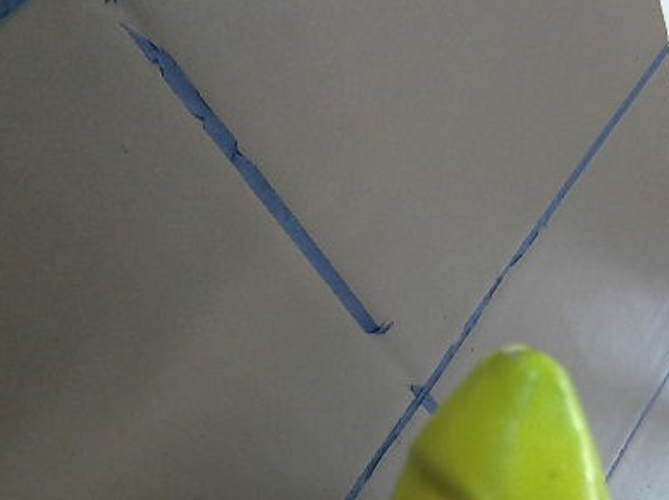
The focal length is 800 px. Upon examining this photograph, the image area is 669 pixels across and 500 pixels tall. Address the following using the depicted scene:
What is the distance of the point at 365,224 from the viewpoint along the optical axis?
0.510 meters

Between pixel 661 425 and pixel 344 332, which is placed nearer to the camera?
pixel 344 332

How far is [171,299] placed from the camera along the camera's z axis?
42.4 cm

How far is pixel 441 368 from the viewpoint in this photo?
0.612 m

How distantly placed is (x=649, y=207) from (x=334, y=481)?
0.440 m

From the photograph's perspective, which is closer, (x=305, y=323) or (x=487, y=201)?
(x=305, y=323)

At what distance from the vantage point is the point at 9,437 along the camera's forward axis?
382 millimetres

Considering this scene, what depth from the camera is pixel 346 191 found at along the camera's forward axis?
0.491m

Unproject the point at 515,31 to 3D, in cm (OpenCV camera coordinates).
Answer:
(12.7, -15.4, 56.1)

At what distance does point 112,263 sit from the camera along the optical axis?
39.4cm

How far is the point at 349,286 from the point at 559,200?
244 mm

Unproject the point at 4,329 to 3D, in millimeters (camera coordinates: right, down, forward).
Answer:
(-148, 36, 366)

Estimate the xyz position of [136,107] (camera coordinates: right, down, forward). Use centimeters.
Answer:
(-9.2, -6.7, 38.1)

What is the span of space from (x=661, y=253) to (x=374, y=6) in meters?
0.516

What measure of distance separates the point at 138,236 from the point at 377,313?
0.641 ft

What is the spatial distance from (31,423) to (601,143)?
513mm

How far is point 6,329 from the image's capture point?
0.366 meters

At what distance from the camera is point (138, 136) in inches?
15.18

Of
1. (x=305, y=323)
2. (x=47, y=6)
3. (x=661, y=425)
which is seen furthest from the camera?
(x=661, y=425)

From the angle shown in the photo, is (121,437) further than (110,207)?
Yes

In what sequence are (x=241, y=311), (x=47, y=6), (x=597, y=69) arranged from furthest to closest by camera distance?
(x=597, y=69)
(x=241, y=311)
(x=47, y=6)

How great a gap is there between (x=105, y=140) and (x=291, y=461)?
0.251 metres

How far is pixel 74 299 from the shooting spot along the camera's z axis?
386 mm
